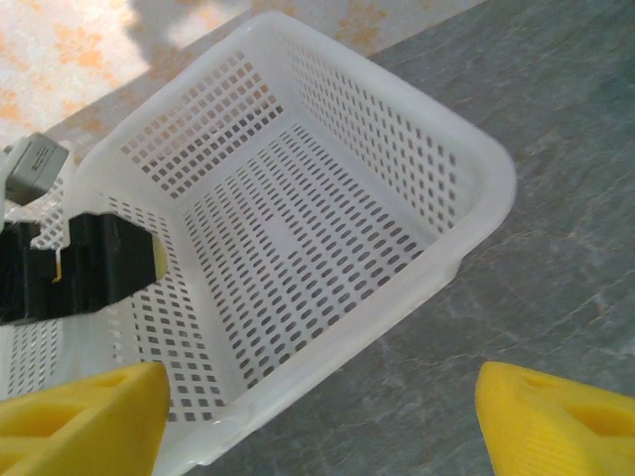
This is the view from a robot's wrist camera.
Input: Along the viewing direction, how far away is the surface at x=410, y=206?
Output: The depth is 29.7 centimeters.
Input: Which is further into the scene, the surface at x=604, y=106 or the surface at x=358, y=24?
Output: The surface at x=358, y=24 is further.
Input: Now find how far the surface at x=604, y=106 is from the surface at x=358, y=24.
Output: They're about 25.7 centimeters apart.
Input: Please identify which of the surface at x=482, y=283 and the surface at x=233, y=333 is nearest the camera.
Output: That would be the surface at x=482, y=283.
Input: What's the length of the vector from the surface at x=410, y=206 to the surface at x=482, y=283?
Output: About 7.7 centimeters.
